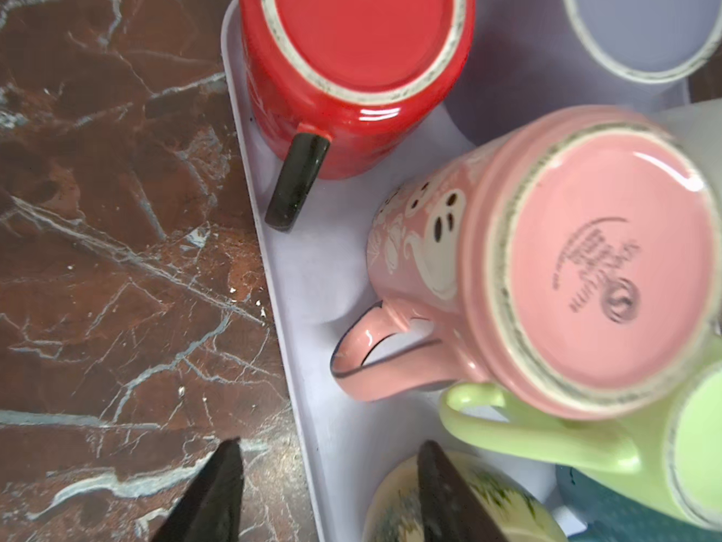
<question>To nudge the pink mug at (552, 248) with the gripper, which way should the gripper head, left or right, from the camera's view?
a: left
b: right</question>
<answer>b</answer>
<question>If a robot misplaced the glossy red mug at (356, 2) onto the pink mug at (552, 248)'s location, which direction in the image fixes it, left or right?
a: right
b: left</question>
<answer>b</answer>
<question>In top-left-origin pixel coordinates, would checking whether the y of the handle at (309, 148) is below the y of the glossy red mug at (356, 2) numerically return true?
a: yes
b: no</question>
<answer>b</answer>
